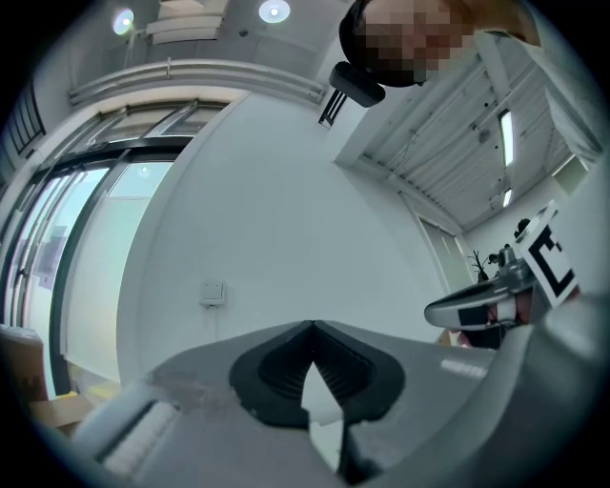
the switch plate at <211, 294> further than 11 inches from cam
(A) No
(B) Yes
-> B
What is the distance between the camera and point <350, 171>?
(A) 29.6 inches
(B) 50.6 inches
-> B
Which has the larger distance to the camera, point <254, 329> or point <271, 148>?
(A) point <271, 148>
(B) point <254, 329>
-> A
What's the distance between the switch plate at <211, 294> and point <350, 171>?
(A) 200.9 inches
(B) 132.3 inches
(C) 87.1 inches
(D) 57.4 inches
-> D
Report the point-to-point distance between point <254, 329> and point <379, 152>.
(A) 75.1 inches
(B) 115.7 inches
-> A
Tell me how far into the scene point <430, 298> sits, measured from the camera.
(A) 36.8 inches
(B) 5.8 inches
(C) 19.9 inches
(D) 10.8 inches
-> A
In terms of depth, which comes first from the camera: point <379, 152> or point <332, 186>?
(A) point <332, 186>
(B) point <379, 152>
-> A
